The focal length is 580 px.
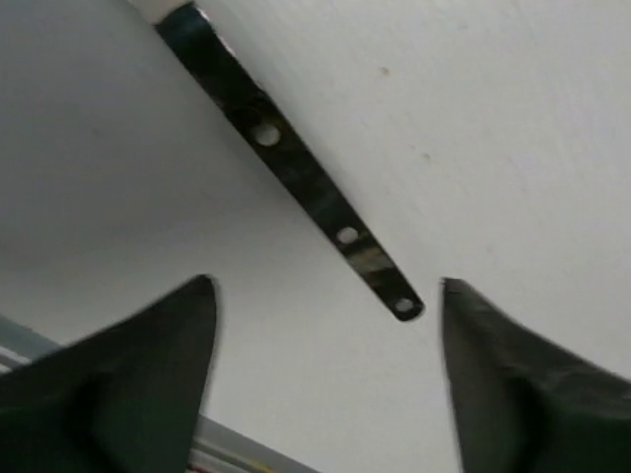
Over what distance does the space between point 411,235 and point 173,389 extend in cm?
11.0

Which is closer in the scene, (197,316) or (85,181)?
(197,316)

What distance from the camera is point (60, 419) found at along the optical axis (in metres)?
0.073

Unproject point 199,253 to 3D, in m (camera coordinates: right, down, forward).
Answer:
(-0.036, 0.005, 0.184)

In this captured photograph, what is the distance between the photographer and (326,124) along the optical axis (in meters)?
0.166

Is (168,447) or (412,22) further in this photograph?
(412,22)

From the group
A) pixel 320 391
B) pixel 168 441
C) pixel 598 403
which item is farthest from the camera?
pixel 320 391

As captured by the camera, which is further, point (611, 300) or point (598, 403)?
point (611, 300)

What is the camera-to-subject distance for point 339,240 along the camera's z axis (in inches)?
7.31

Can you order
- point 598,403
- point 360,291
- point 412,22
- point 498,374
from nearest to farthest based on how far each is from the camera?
point 598,403 < point 498,374 < point 412,22 < point 360,291

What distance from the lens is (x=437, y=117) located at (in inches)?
6.81

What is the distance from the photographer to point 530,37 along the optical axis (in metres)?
0.163

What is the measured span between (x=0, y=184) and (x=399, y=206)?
0.384ft

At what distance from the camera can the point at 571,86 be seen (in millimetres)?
177

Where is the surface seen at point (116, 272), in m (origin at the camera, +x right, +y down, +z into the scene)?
(-0.062, 0.011, 0.182)

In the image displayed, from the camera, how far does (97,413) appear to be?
0.083 metres

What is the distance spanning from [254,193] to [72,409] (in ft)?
0.346

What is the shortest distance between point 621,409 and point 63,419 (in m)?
0.067

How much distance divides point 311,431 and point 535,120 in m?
0.168

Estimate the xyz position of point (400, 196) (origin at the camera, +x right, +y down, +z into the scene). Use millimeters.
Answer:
(28, -13, 189)

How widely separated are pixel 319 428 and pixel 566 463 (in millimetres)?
213

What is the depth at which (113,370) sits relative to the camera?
0.291 feet

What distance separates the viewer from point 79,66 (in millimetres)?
140
